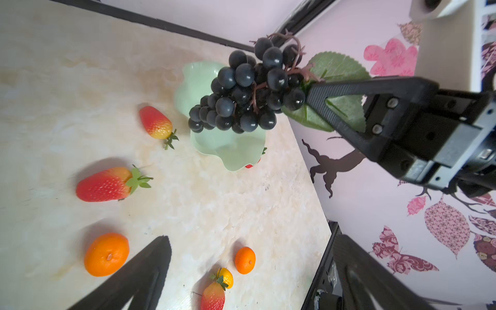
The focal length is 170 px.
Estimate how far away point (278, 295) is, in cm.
40.2
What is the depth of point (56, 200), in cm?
20.5
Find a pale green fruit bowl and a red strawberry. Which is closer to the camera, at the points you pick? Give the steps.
Pale green fruit bowl: at (238, 149), depth: about 41.4 cm
Red strawberry: at (212, 297), depth: about 27.3 cm
Compare the depths: 27.3 < 41.4
Closer to the camera: red strawberry
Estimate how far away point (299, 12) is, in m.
0.616
